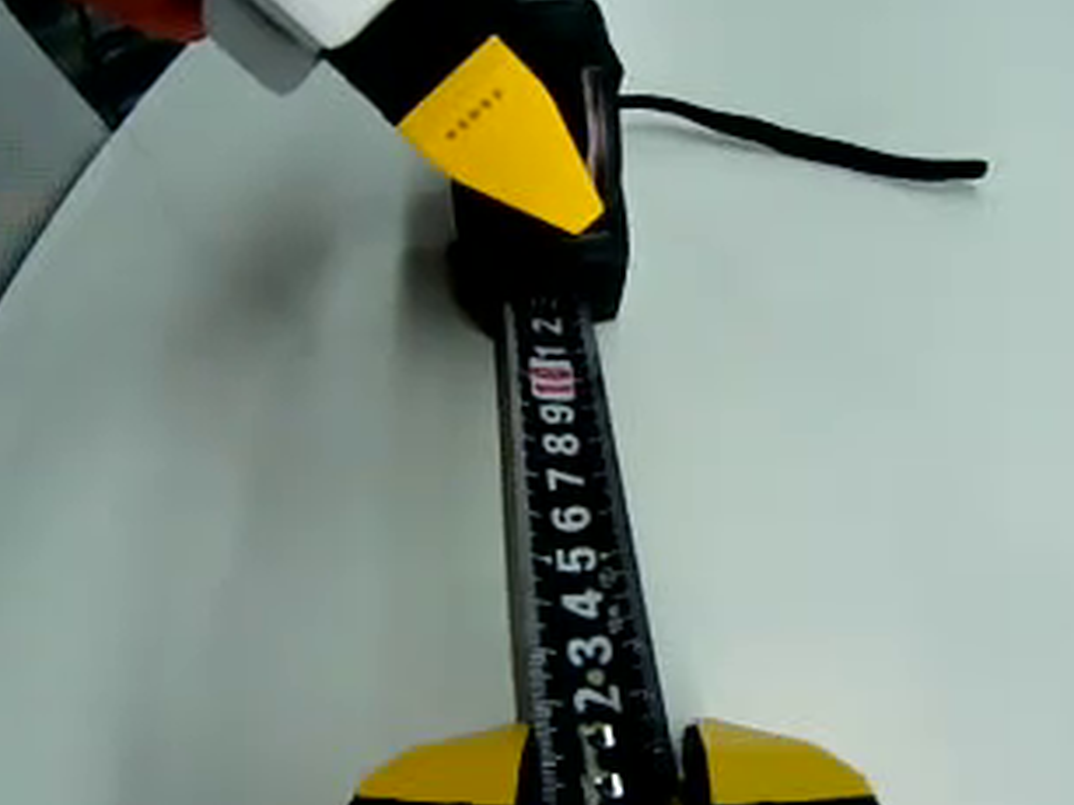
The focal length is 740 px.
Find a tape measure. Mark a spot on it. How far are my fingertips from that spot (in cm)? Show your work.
Where the fingertips would meet: pixel (646, 717), depth ~ 12.5 cm
Tape measure: pixel (592, 705), depth ~ 11.3 cm
Forward = object depth - fingertip depth = 11.3 - 12.5 = -1.2 cm
Right of the fingertips ~ -0.9 cm
Down from the fingertips ~ -0.8 cm
Straight-line distance = sqrt(forward**2 + right**2 + down**2) = sqrt((-1.2)**2 + (-0.9)**2 + (-0.8)**2) = 1.7 cm
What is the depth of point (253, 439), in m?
0.181
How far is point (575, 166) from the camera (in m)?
0.162
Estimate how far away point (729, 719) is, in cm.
13.1
